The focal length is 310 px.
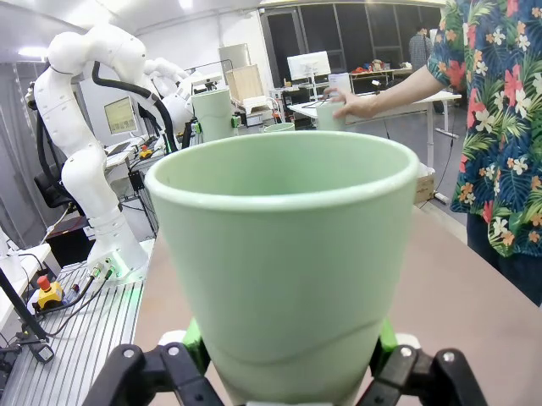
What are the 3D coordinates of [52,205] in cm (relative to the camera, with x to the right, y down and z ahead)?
(-227.9, -7.5, 257.7)

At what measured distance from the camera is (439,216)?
2137mm

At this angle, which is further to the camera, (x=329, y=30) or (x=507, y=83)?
(x=329, y=30)

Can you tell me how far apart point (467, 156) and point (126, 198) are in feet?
8.289

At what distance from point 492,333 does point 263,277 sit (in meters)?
0.414

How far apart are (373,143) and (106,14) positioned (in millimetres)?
5337

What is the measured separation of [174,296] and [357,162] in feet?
1.659

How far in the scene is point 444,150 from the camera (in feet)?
10.732

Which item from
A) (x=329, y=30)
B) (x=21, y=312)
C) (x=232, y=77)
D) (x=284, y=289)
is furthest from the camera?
(x=329, y=30)

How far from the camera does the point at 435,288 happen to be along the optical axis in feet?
1.358

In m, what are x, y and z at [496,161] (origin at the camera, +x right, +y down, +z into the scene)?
(0.475, -0.110, 0.510)

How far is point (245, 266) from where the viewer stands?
65 millimetres

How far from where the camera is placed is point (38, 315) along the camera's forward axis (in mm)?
733

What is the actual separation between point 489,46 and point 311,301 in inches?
25.51

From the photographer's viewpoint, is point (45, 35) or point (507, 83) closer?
point (507, 83)

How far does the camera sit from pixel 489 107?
479mm

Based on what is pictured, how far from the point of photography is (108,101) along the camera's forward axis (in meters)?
3.010

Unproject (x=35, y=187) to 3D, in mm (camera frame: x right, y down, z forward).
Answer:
(-3496, -383, 3518)

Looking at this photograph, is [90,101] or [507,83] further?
[90,101]

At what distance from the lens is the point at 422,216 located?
58.9 cm

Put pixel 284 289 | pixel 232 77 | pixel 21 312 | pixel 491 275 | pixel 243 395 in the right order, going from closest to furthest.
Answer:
pixel 284 289 < pixel 243 395 < pixel 491 275 < pixel 21 312 < pixel 232 77

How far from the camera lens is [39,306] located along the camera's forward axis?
2.481 ft

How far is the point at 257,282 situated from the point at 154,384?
64 millimetres
